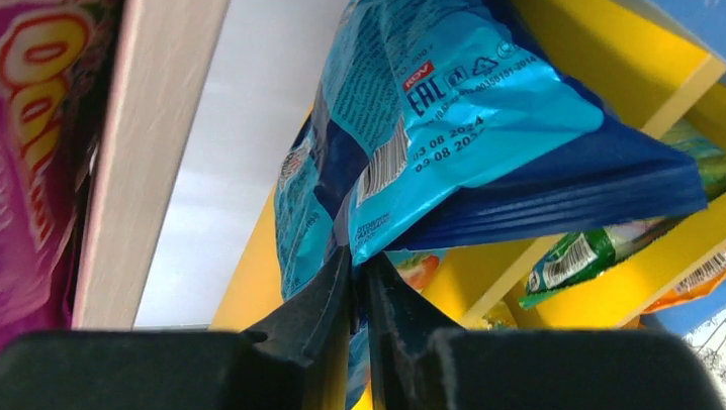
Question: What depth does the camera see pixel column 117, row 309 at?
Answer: 10.1 centimeters

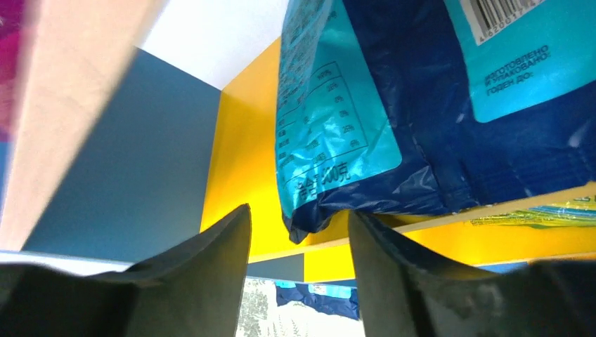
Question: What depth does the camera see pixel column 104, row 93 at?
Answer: 5.7 centimeters

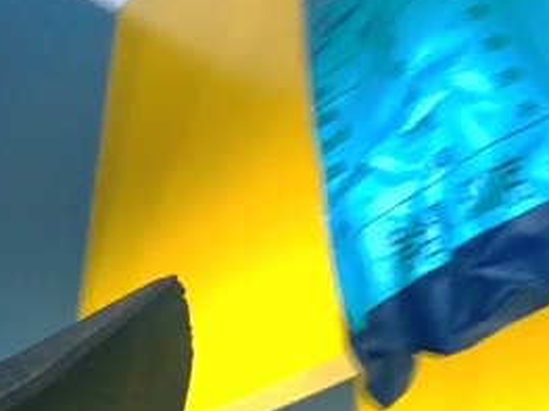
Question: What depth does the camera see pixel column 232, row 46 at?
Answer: 30.8 centimeters

